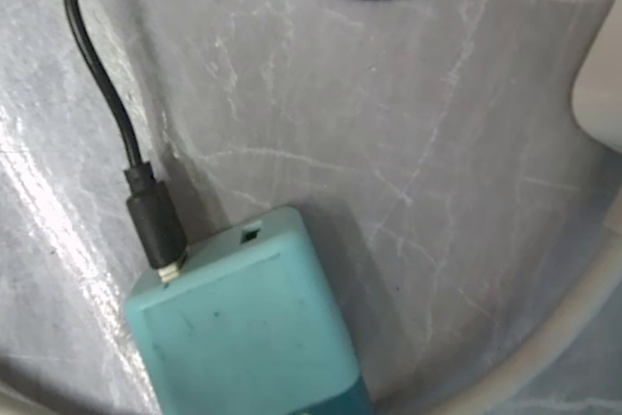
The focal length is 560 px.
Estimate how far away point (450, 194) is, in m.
0.134
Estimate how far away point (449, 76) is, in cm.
13.1
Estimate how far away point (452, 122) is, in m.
0.132
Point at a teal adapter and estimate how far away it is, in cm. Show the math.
Pixel: (242, 339)
Edge pixels: (156, 392), (341, 319)
Size in the image = √((341 − 156)² + (392 − 319)²) = 199 px
Actual size ≈ 4.1 cm
Distance from the camera = focal length × actual size ÷ size in the image = 560 × 4.1 ÷ 199 = 11.5 cm
